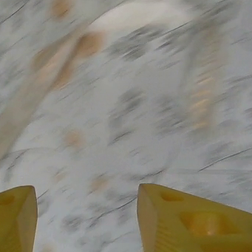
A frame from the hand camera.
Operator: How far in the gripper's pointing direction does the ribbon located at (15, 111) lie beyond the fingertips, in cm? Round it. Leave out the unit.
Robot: 17
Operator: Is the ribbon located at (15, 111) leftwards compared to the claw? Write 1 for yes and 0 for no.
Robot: 1
